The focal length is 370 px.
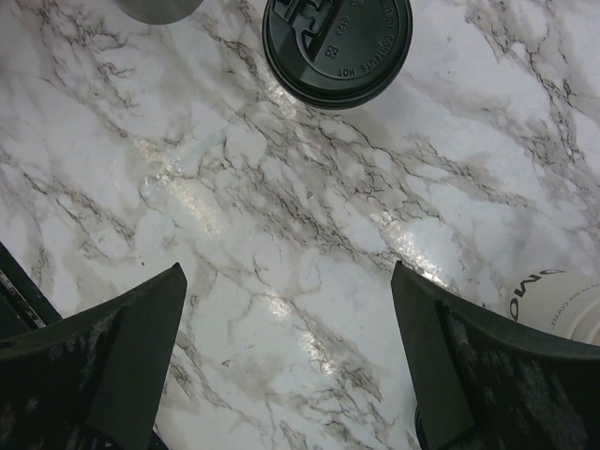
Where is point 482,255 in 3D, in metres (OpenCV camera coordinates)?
(0.163, 0.026, 0.331)

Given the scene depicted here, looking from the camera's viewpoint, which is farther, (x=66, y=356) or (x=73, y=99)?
(x=73, y=99)

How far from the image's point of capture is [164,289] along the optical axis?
0.128 metres

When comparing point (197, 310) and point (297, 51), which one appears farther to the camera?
point (197, 310)

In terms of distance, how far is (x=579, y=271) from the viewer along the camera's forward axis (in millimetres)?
325

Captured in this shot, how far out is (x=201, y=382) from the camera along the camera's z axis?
0.365 meters

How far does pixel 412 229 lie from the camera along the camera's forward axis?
0.334 meters

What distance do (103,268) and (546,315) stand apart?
38.4 cm

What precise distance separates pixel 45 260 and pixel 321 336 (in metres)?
0.286

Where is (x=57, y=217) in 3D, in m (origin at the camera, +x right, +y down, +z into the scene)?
(-0.243, -0.009, 0.361)

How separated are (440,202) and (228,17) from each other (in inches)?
9.98

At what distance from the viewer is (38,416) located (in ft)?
0.222

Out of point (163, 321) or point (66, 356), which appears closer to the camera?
point (66, 356)

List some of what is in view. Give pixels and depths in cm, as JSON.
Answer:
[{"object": "printed cup", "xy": [558, 305], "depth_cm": 25.0}]

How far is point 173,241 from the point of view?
35.4cm

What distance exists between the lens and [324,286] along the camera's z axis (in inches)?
13.61

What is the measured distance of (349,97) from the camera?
21.9cm
